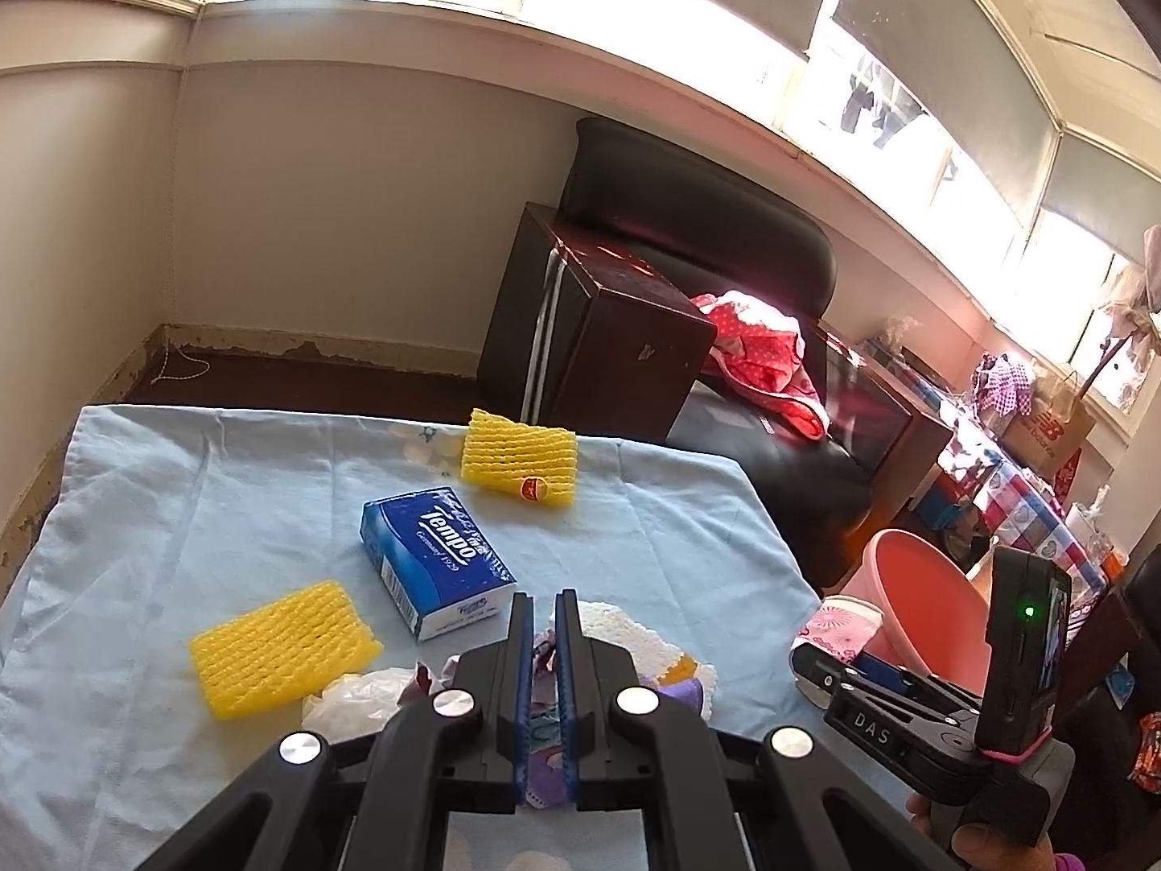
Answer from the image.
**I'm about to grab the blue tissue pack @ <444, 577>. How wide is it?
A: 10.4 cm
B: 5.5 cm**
B

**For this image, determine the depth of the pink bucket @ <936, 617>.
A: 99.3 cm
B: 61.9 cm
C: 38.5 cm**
C

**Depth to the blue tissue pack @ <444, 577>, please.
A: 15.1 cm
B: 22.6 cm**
B

